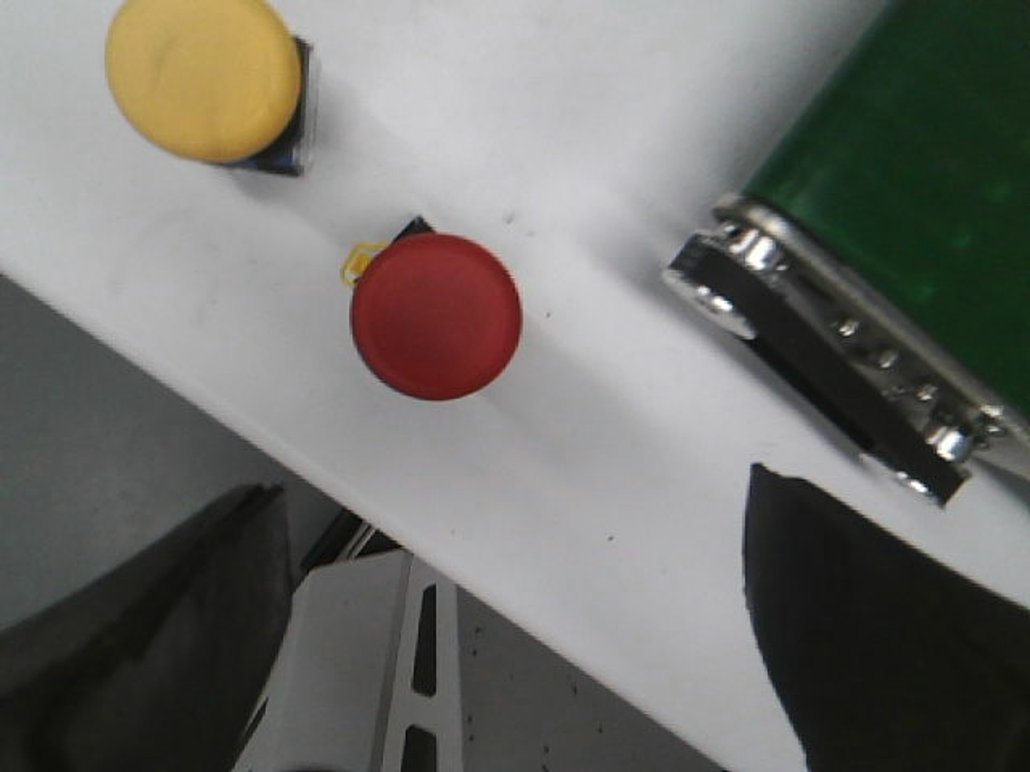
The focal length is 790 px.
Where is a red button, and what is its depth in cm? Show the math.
Pixel: (435, 309)
Edge pixels: (376, 257), (494, 375)
Size in the image = sqrt((494 - 376)**2 + (375 - 257)**2) = 167 px
Physical size ~ 3.7 cm
Depth = focal length * physical size / size in the image = 790 * 3.7 / 167 = 17.5 cm
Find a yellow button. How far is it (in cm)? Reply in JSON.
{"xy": [201, 71], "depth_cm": 16.0}
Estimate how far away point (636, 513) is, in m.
0.270
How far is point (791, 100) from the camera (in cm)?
25.4
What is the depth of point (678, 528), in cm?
27.3
